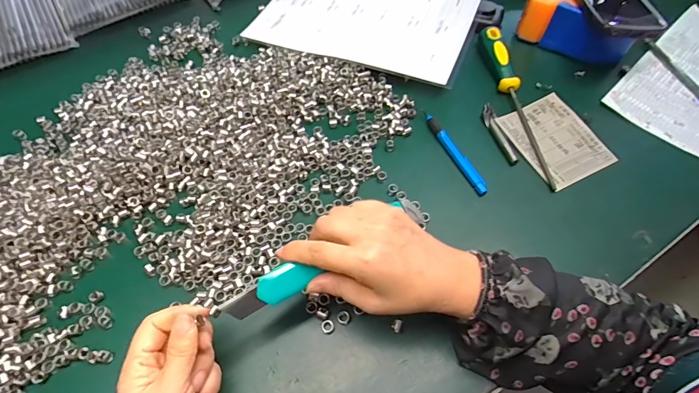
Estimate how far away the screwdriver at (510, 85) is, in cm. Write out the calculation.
Edges: (486, 27), (552, 191)
True span across the line of sight ≈ 20.9 cm
Apparent span = sqrt((552 - 486)^2 + (191 - 27)^2) = 177 px
Focal length ≈ 390 px
Depth = focal length * true span / apparent span = 390 * 20.9 / 177 = 46.1 cm
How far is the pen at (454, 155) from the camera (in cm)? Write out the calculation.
Edges: (427, 115), (485, 193)
True span across the line of sight ≈ 10.9 cm
Apparent span = sqrt((485 - 427)^2 + (193 - 115)^2) = 97 px
Depth = focal length * true span / apparent span = 390 * 10.9 / 97 = 43.8 cm
